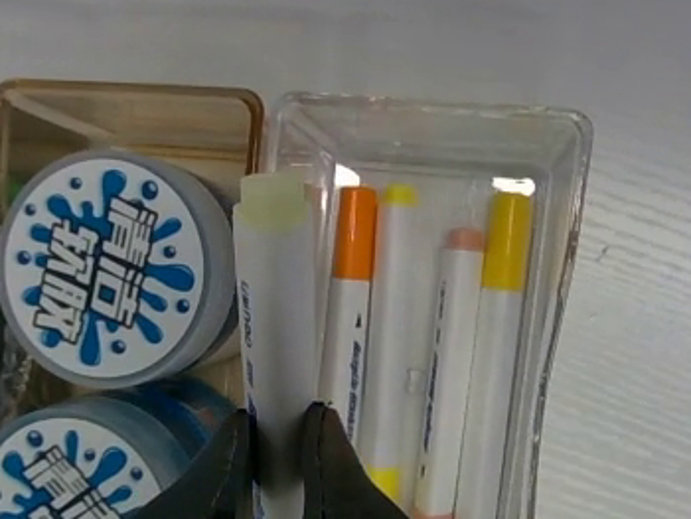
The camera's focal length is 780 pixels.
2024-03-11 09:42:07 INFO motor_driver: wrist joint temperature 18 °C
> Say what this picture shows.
A gripper is holding a marker over a clear bin of markers and an amber bin of round, splash-patterned containers.
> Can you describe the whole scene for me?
A dark gripper holds a white marker with a pale yellow-green end above two see-through bins on a white surface. The clear bin on the right holds more white markers with orange, yellow and pink ends. The amber-tinted bin on the left holds round containers with blue splashes on their white lids.
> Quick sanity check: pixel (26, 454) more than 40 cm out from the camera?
no
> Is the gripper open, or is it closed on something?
It is closed around a white marker.
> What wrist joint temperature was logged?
18 °C
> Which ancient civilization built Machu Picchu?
The Inca built Machu Picchu in the 15th century.
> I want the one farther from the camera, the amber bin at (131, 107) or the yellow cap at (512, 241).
yellow cap
